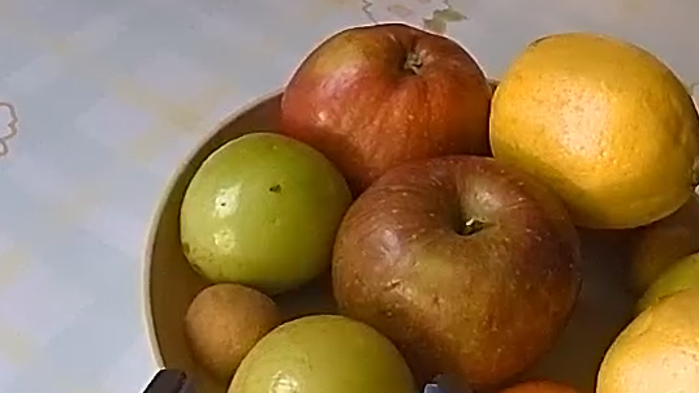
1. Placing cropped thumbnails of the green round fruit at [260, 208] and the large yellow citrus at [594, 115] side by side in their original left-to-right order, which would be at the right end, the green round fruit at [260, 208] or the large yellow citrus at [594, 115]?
The large yellow citrus
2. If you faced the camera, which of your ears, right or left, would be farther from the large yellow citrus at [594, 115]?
Right
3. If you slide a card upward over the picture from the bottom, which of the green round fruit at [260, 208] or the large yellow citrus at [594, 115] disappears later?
The large yellow citrus
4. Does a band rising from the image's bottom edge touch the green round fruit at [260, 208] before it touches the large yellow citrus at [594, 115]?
Yes
